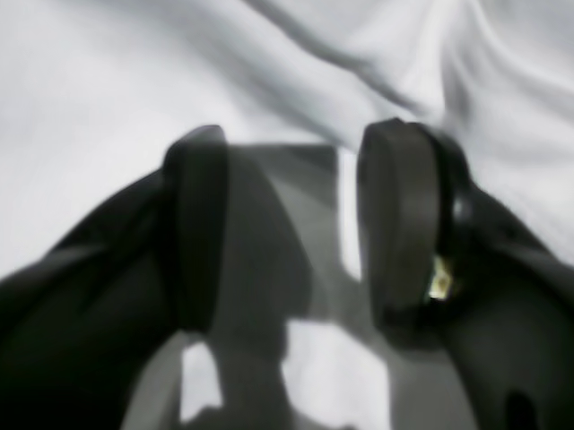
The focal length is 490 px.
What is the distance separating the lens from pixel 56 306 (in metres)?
0.066

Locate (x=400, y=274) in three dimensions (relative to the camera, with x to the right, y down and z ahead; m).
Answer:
(0.020, 0.011, 0.087)

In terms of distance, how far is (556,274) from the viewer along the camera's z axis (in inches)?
2.69

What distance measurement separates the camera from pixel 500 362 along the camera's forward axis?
7.6cm

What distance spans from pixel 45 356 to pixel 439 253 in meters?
0.061

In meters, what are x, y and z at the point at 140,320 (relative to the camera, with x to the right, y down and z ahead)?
(-0.025, 0.018, 0.085)

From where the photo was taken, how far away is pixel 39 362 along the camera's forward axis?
0.064 m

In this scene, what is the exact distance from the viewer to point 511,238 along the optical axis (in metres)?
0.078

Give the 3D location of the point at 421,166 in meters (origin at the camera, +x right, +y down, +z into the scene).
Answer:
(0.024, -0.009, 0.085)

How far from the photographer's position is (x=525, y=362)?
0.231 feet

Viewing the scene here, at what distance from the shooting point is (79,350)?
7.2cm

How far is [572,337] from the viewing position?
61mm

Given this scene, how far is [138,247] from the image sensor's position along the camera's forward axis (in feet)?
0.268
